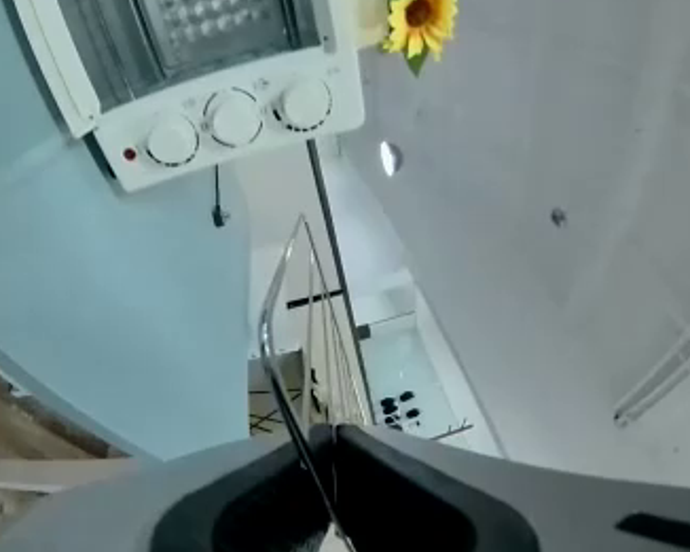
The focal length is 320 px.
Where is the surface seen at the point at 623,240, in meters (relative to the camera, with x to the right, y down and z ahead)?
(2.504, -0.305, 2.356)

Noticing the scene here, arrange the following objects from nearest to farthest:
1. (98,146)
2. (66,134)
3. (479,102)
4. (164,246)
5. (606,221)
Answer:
(66,134) → (98,146) → (164,246) → (606,221) → (479,102)

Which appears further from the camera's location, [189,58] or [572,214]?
[572,214]

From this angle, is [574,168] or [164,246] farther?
[574,168]

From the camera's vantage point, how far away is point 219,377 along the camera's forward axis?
0.469 metres

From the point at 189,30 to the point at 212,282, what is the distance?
411mm

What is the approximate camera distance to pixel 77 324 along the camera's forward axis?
8.16 inches

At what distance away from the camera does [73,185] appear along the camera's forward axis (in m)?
0.223

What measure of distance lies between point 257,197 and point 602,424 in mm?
3816

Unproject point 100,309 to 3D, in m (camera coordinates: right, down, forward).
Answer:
(-0.217, 0.032, 0.241)

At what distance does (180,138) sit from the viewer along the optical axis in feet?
0.819

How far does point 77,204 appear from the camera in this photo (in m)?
0.228

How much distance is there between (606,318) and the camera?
8.980ft

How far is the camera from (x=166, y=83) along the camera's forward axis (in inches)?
9.41

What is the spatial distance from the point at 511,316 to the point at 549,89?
2523mm

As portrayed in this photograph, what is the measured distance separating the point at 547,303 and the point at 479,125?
241.4 cm

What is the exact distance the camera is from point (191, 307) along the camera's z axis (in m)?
0.435

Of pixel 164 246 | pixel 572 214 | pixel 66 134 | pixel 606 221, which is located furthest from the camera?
pixel 572 214

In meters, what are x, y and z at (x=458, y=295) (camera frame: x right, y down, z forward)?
(1.412, 0.241, 3.872)

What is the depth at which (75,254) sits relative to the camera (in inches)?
8.58

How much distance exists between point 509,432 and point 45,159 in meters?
3.629

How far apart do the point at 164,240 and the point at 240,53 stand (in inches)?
10.16
